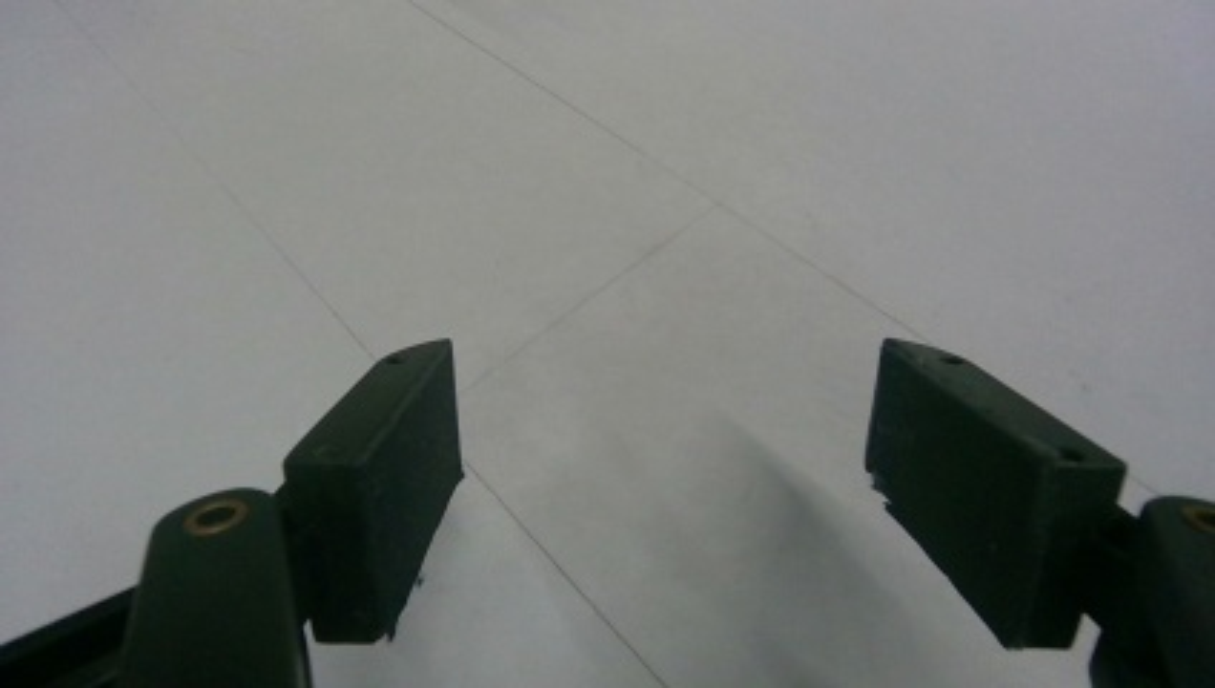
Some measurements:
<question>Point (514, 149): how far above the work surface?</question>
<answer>Approximately 0.0 cm</answer>
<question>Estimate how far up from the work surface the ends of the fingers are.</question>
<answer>Approximately 2.0 cm</answer>
